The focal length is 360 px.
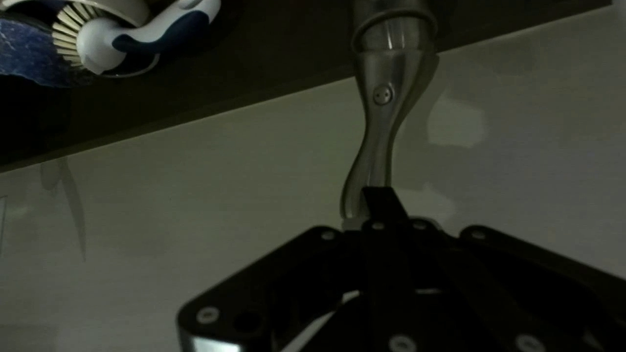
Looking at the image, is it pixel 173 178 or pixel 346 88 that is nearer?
pixel 346 88

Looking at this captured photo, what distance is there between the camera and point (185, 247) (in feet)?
1.23

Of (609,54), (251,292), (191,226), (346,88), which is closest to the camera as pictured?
(251,292)

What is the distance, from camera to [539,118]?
262 millimetres

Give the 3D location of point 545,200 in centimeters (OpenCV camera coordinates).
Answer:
(16.1, 1.6, 25.1)

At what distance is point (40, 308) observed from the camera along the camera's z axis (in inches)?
17.70

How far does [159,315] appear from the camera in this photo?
0.37 metres

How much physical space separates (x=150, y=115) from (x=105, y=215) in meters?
0.14

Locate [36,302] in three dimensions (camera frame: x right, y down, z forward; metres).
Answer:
(-0.351, 0.159, 0.454)

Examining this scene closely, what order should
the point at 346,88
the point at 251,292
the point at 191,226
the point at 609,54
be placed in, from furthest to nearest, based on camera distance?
the point at 191,226, the point at 346,88, the point at 609,54, the point at 251,292

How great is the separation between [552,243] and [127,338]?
0.41m

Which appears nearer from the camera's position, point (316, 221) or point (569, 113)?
point (569, 113)

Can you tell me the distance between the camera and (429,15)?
0.20 meters

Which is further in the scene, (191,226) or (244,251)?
(191,226)

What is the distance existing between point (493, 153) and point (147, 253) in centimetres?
35.6

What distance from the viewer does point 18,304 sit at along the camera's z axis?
18.43 inches

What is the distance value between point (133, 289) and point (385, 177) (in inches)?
13.19

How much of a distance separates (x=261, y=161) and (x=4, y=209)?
1.434 ft

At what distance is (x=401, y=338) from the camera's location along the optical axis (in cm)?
7.0

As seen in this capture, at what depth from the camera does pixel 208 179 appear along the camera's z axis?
1.242 feet

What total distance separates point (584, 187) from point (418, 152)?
0.369 ft

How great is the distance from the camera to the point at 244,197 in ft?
1.17

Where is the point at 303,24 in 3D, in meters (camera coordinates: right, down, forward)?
(-0.011, -0.143, 0.337)
